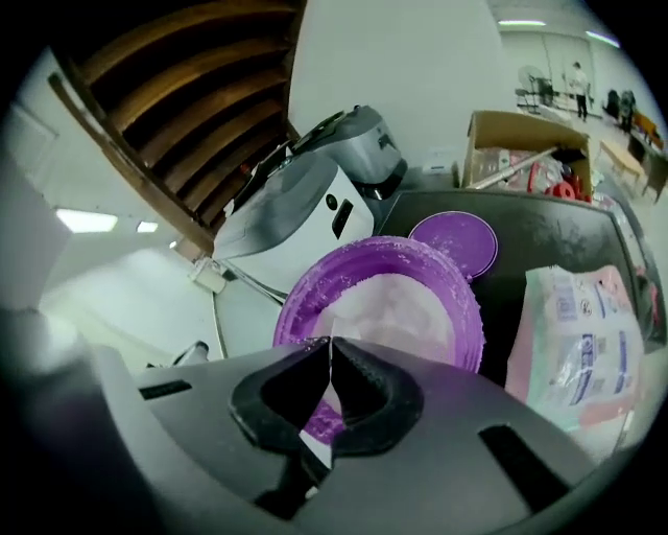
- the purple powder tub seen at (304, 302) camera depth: 163 mm
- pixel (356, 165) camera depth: 772 mm
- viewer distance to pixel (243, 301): 2372 mm
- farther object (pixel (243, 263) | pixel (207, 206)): Pixel (207, 206)
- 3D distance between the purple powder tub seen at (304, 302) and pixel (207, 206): 1668 mm
